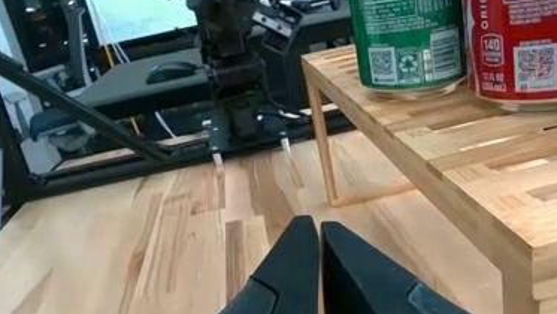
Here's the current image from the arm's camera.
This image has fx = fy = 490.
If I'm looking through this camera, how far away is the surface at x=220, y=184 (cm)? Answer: 66.7 cm.
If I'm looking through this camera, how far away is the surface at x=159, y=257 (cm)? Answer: 51.2 cm.
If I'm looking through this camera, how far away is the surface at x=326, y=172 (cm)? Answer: 53.7 cm.
